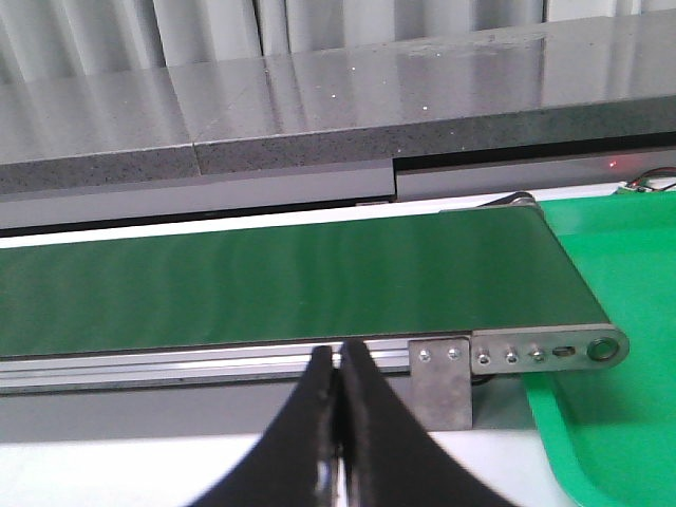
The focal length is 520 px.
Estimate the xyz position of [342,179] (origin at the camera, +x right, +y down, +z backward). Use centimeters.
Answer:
(1.0, -7.2, -60.2)

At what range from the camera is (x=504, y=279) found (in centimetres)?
32.6

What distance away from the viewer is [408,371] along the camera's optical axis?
306mm

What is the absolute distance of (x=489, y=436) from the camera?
12.18 inches

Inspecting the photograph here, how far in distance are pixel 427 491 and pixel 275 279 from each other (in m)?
0.300

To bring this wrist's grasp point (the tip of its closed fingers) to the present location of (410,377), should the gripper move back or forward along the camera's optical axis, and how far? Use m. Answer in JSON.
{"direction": "forward", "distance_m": 0.195}

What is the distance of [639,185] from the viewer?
553mm

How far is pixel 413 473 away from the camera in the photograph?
67 mm

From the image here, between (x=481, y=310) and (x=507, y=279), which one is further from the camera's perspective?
(x=507, y=279)

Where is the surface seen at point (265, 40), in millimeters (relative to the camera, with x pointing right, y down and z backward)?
(-147, -427, -1114)

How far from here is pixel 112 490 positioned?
0.307 m

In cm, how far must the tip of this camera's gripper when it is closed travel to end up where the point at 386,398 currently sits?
3.0

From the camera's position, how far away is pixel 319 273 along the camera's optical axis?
0.359m

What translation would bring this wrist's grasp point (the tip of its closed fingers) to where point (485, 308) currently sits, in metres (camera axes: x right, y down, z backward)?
(0.084, 0.007, -0.185)

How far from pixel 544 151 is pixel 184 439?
0.474m

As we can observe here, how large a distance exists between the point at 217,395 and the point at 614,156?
0.485 meters

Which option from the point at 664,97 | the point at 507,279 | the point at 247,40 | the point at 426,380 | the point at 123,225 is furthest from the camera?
the point at 247,40

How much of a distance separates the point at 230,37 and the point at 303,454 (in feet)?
3.791

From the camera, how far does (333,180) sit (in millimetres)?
603

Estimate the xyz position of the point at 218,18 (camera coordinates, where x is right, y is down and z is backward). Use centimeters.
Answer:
(-24.3, -46.5, -109.4)

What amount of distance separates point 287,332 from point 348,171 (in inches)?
12.70

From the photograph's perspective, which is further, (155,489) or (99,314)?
(99,314)

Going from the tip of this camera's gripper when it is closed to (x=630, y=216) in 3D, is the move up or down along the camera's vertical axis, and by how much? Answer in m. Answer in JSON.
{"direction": "up", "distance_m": 0.055}

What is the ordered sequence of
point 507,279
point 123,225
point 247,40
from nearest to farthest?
point 507,279
point 123,225
point 247,40

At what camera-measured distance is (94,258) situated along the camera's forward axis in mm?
418

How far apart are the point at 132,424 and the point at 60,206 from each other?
14.87 inches

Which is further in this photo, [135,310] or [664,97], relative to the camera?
[664,97]
